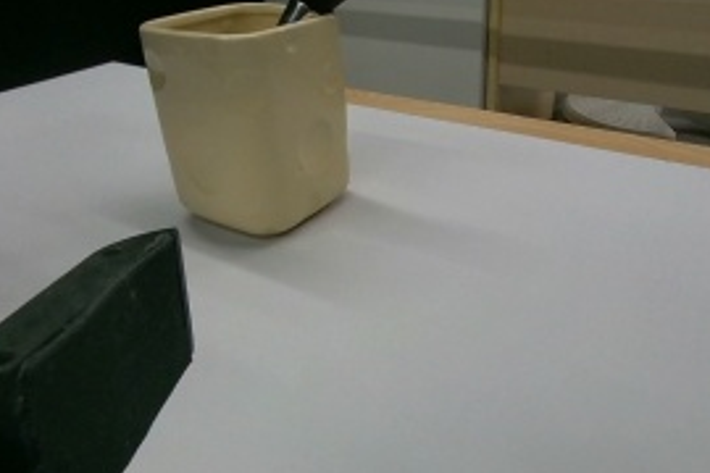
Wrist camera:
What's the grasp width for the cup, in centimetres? The span of the cup from edge to edge is 9.9cm.
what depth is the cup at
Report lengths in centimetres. The cup appears at a camera distance of 27.0cm.
